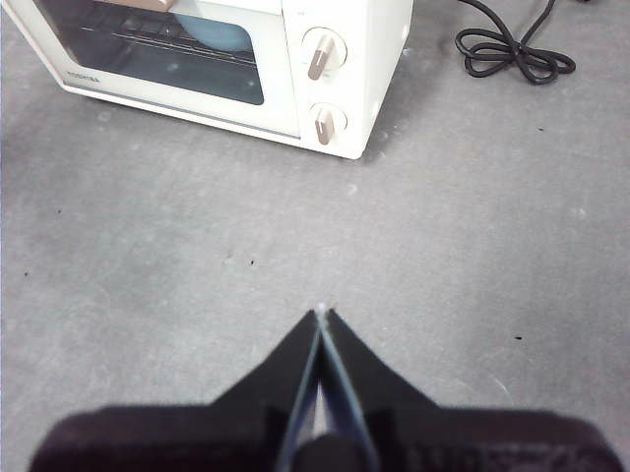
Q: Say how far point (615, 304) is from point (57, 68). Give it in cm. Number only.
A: 61.6
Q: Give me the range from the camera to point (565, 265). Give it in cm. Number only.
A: 41.7
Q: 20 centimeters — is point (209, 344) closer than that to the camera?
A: no
